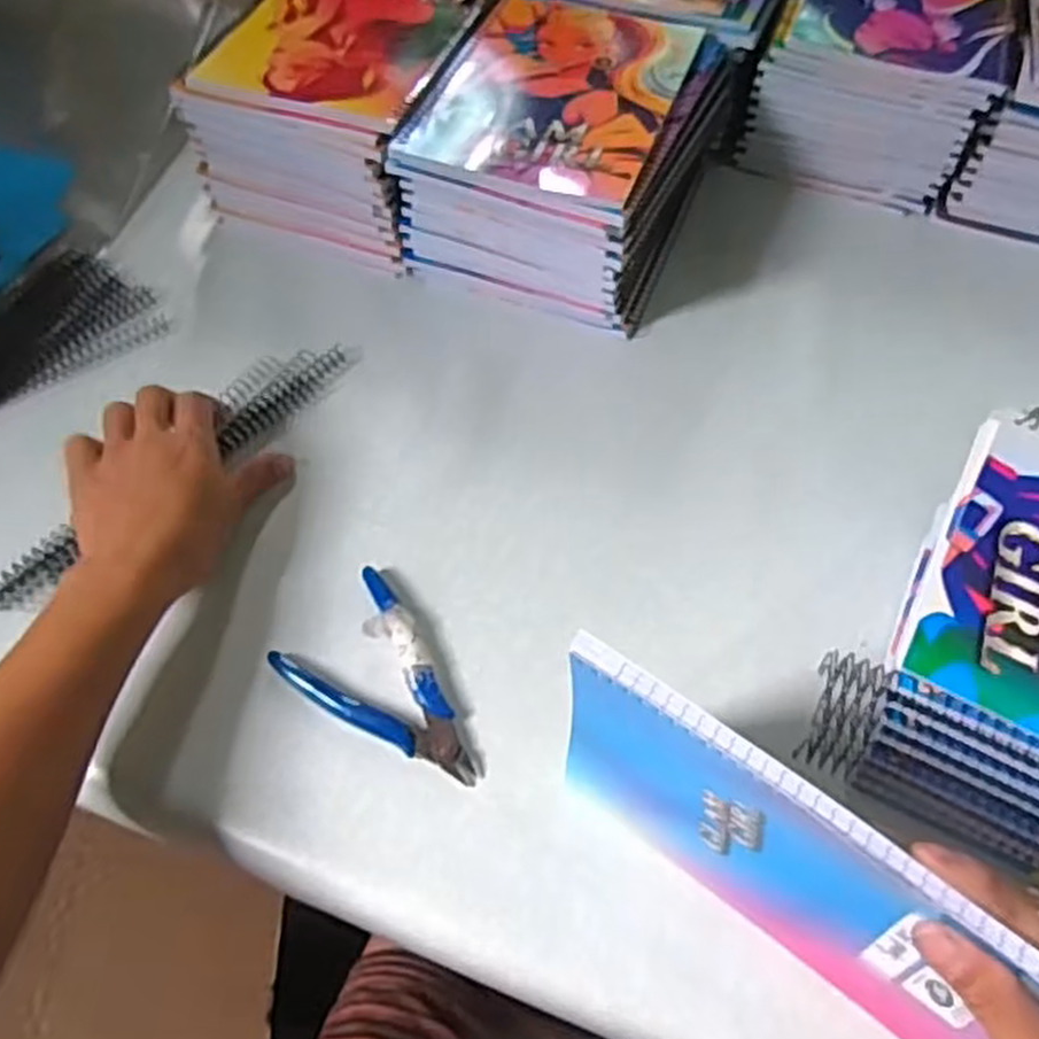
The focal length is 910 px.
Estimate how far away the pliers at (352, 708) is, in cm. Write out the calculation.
Opposite edges: (268, 654), (475, 783)
Actual size parallel to the image plane ~ 12.2 cm
Apparent size = sqrt((475 - 268)**2 + (783 - 654)**2) = 244 px
Depth = focal length * actual size / apparent size = 910 * 12.2 / 244 = 45.5 cm
